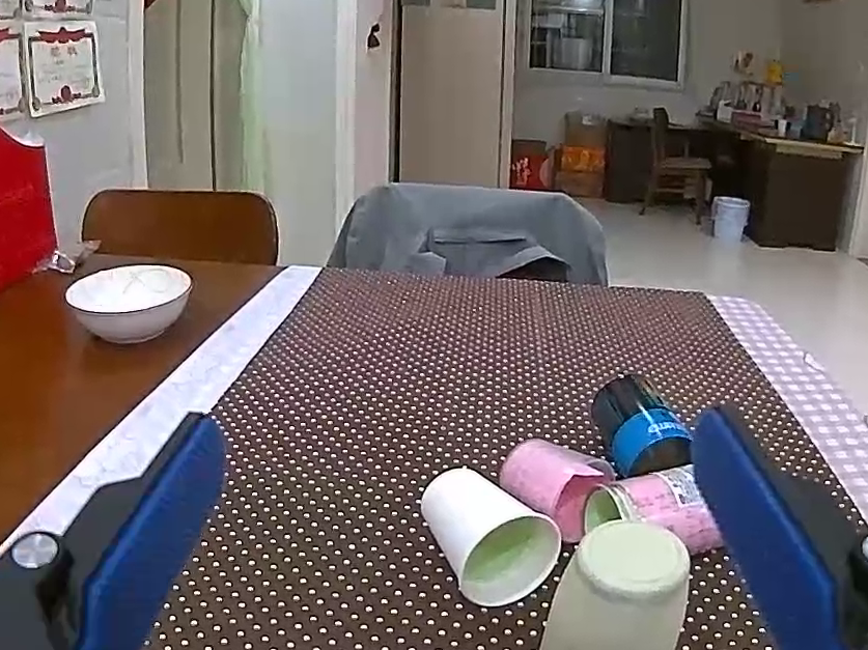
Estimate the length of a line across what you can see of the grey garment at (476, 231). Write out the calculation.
Actual span ≈ 49.4 cm
Endpoints: (344, 224), (603, 239)
Span in the image = √((603 − 344)² + (239 − 224)²) = 259 px
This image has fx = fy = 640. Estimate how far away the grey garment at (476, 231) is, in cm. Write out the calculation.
Depth = focal length × actual span ÷ span in the image = 640 × 49.4 ÷ 259 = 122.1 cm
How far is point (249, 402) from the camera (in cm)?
59.8
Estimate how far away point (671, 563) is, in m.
0.28
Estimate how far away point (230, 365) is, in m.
0.67
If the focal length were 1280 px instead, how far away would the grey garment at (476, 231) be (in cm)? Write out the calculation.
Depth = focal length × actual span ÷ span in the image = 1280 × 49.4 ÷ 259 = 244.1 cm
